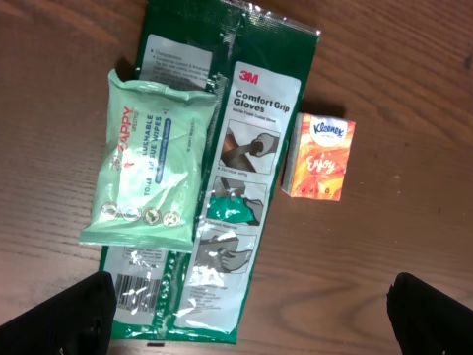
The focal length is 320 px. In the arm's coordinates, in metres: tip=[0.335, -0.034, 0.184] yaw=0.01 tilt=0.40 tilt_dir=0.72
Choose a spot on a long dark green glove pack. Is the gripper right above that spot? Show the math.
Long dark green glove pack: pixel (222, 48)
Where the gripper would land: (186, 182)
Gap right in the image ≈ 0.033 m
Gap up in the image ≈ 0.102 m
Image right, in the arm's axes = (cos(yaw), sin(yaw)) = (cos(0.01), sin(0.01)) = (1.000, 0.010)
Image up, in the arm's axes = (-sin(yaw), cos(yaw)) = (-0.010, 1.000)
Move = gap right * image right + gap up * image up = 0.033 * (1.000, 0.010) + 0.102 * (-0.010, 1.000) = (0.032, 0.102) m
Target = tip + move = (0.335, -0.034) + (0.032, 0.102) = (0.367, 0.068) m
Length of the move = sqrt(0.032^2 + 0.102^2) = 0.107 m
Lined up (within 0.02 m)? 0.107 >= 0.02, so no
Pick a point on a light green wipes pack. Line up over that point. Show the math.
Light green wipes pack: pixel (159, 116)
Where the gripper would land: (186, 182)
Gap right in the image ≈ -0.018 m
Gap up in the image ≈ 0.049 m
Image right, in the arm's axes = (cos(yaw), sin(yaw)) = (cos(0.01), sin(0.01)) = (1.000, 0.010)
Image up, in the arm's axes = (-sin(yaw), cos(yaw)) = (-0.010, 1.000)
Move = gap right * image right + gap up * image up = -0.018 * (1.000, 0.010) + 0.049 * (-0.010, 1.000) = (-0.018, 0.049) m
Target = tip + move = (0.335, -0.034) + (-0.018, 0.049) = (0.317, 0.015) m
Length of the move = sqrt((-0.018)^2 + 0.049^2) = 0.052 m
Already lined up (within 0.02 m)? 0.052 >= 0.02, so no
